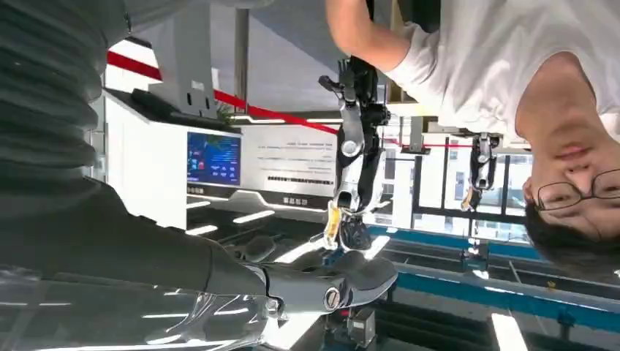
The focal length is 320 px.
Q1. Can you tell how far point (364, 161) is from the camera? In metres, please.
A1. about 1.74 metres

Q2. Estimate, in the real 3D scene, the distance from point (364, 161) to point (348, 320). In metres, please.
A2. about 1.01 metres

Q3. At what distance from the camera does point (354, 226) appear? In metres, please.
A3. about 1.95 metres

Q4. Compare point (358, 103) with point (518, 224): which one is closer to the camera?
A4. point (358, 103)

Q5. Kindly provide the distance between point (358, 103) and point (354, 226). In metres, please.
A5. about 0.74 metres

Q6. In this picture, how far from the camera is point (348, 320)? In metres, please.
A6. about 1.97 metres

